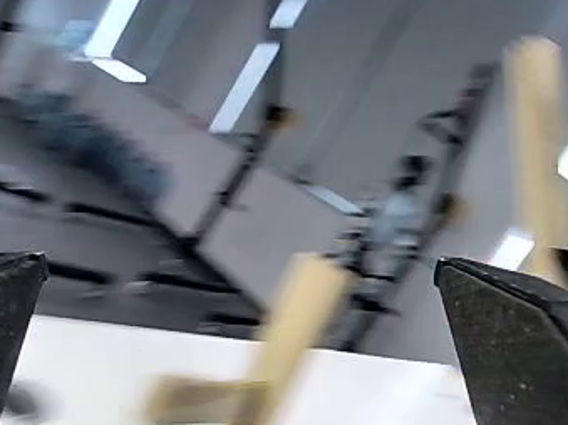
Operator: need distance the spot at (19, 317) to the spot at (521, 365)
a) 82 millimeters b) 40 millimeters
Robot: a) 82 millimeters
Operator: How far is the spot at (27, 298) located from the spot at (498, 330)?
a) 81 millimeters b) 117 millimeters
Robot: a) 81 millimeters
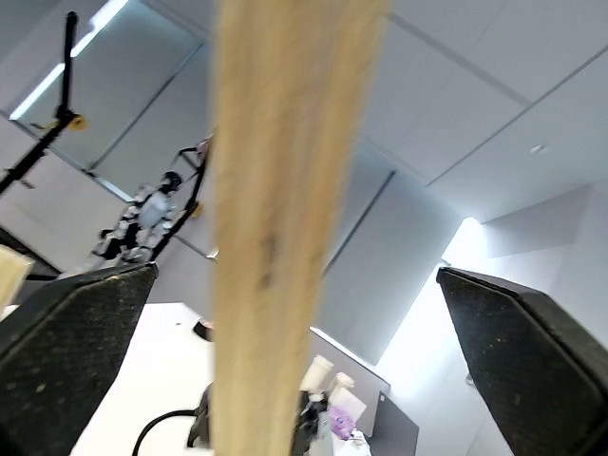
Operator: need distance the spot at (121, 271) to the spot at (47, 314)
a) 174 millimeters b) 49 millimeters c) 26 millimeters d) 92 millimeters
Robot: c) 26 millimeters
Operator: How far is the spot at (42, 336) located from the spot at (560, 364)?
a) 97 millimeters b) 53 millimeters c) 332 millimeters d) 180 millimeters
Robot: a) 97 millimeters
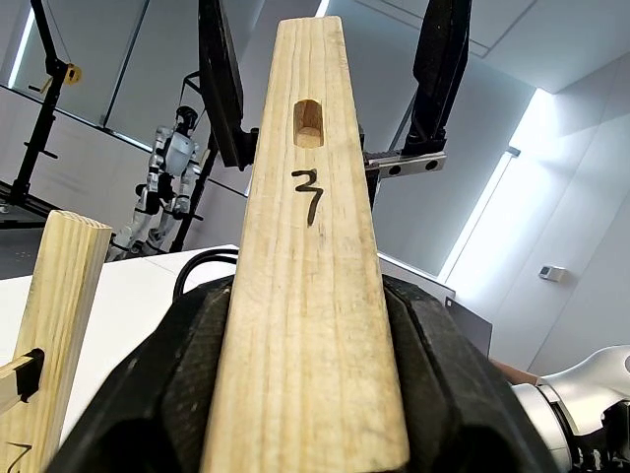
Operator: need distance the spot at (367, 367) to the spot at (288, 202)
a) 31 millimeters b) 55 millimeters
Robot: b) 55 millimeters
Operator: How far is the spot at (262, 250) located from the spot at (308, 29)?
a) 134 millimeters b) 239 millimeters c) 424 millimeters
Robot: a) 134 millimeters
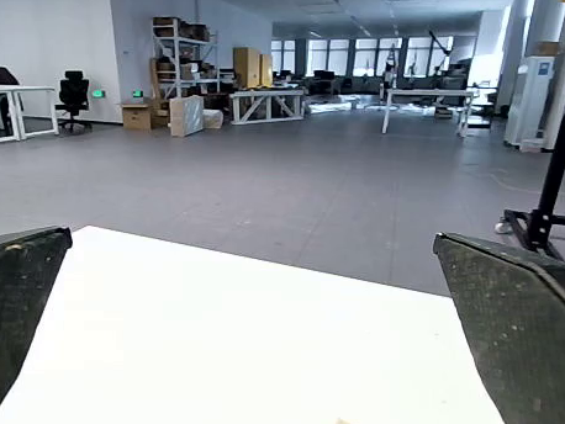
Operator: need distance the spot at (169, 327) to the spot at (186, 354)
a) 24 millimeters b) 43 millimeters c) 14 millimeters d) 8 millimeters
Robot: b) 43 millimeters
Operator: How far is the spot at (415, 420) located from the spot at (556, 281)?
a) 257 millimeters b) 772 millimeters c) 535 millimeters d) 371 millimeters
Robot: a) 257 millimeters
